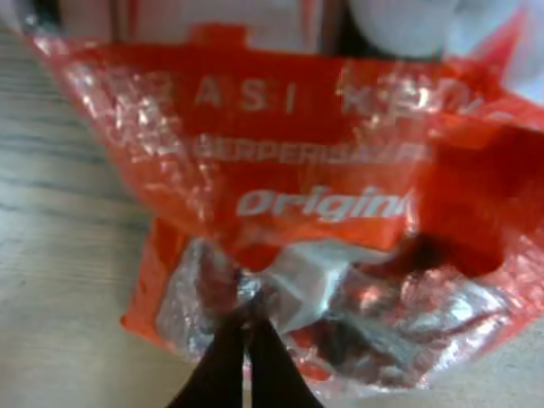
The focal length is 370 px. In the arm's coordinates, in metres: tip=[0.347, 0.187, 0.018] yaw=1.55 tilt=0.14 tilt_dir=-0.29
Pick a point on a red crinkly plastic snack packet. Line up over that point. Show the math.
Red crinkly plastic snack packet: at (375, 196)
Spot straight below the gripper: (250, 265)
Offset right in the image ≈ 0.028 m
Offset up in the image ≈ 0.038 m
Image right, in the arm's axes = (cos(yaw), sin(yaw)) = (cos(1.55), sin(1.55)) = (0.021, 1.000)
Image up, in the arm's axes = (-sin(yaw), cos(yaw)) = (-1.000, 0.021)
Move = offset right · image right + offset up · image up = 0.028 · (0.021, 1.000) + 0.038 · (-1.000, 0.021) = (-0.037, 0.029) m
Goal = tip + move = (0.347, 0.187) + (-0.037, 0.029) = (0.310, 0.216) m
Length of the move = √((-0.037)² + 0.029²) = 0.047 m
Lined up before the move (within 0.02 m)? 0.047 ≥ 0.02, so no
